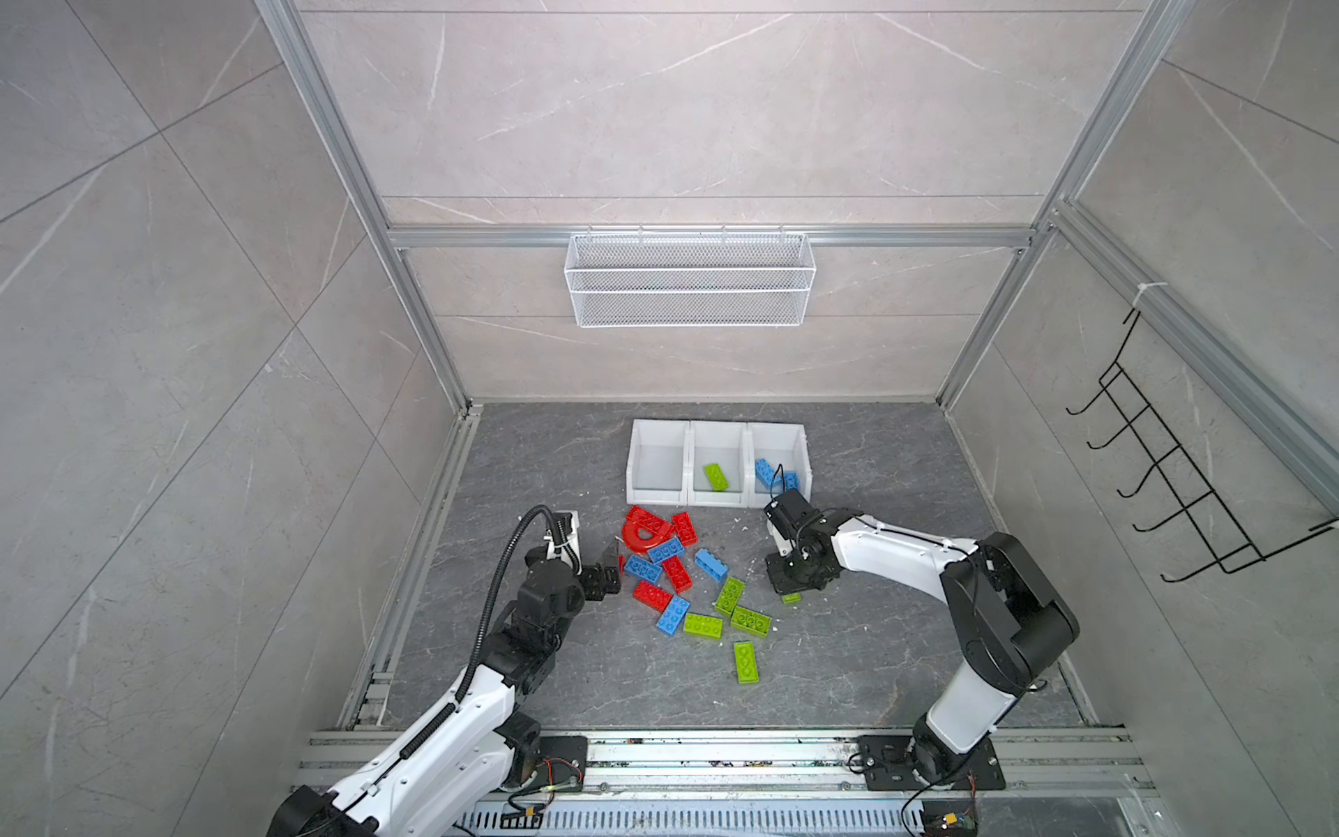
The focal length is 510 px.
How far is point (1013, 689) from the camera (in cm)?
47.7
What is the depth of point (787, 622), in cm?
89.4
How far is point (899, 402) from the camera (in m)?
1.249
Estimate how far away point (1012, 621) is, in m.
0.476
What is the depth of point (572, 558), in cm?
70.2
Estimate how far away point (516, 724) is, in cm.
66.4
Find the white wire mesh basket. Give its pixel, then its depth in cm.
(764, 287), 89.7 cm
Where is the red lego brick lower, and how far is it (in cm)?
(653, 596), 90.1 cm
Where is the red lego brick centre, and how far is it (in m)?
(672, 566), 0.936 m
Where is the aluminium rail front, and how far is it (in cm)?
(1045, 765), 76.6 cm
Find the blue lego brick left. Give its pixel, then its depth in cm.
(643, 570), 93.3 cm
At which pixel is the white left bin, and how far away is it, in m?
(657, 472), 1.088 m
